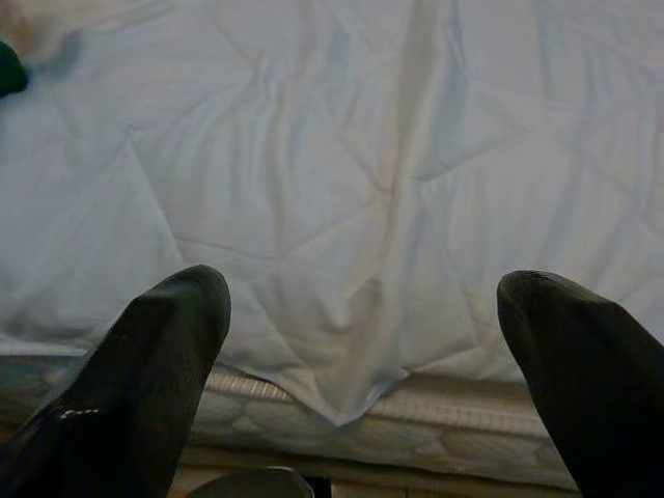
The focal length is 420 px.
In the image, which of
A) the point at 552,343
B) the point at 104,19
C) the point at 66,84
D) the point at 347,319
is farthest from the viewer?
the point at 104,19

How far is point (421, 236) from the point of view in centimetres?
23.8

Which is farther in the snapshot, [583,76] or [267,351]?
[583,76]

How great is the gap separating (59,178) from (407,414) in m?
0.27

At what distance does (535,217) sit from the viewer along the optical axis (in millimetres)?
249

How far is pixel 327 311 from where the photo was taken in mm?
233

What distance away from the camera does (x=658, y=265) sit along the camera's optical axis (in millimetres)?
245

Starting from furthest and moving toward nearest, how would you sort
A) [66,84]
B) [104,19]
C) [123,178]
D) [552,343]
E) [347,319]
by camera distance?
1. [104,19]
2. [66,84]
3. [123,178]
4. [347,319]
5. [552,343]

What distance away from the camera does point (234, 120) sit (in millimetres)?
269

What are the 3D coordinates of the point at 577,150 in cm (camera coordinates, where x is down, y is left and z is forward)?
(-6.0, -16.0, 27.0)

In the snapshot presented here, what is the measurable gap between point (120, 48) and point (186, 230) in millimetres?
156

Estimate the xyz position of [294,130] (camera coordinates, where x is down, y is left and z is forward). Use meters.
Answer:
(-0.072, 0.024, 0.266)

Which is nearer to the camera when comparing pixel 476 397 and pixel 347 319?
pixel 347 319

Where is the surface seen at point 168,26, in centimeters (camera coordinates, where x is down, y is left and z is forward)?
(-16.2, 12.1, 31.0)

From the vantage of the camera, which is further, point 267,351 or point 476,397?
point 476,397

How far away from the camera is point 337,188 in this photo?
249 millimetres

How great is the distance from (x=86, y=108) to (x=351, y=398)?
0.25m

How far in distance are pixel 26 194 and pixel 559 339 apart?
0.29 metres

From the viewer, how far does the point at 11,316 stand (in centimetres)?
24.8

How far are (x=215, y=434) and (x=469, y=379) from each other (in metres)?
0.22

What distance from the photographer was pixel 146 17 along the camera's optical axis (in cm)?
31.5

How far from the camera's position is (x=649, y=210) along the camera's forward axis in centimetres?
25.4

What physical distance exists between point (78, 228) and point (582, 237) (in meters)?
0.30
